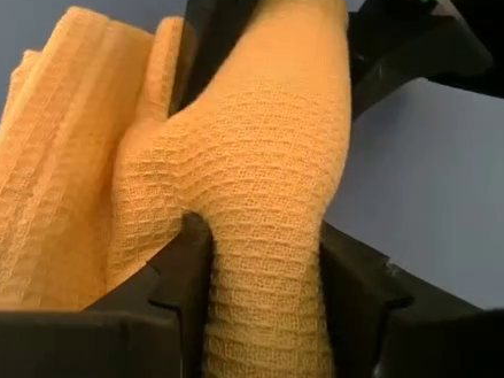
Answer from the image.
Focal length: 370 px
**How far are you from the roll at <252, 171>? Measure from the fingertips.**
About 32 mm.

